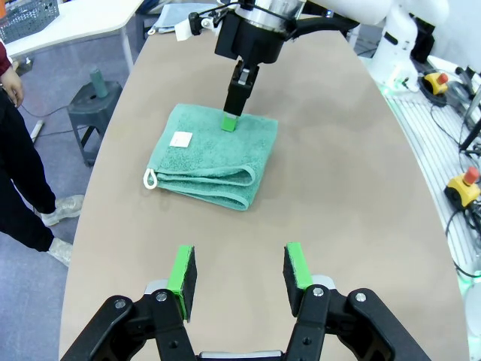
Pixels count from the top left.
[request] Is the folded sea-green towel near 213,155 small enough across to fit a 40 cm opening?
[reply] Yes
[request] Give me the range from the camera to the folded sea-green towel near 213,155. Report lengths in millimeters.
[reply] Roughly 428 mm from the viewpoint.
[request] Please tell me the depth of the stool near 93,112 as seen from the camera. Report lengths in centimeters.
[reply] Roughly 117.4 cm.
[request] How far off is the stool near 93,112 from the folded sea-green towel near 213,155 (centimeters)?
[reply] approx 105.1 cm
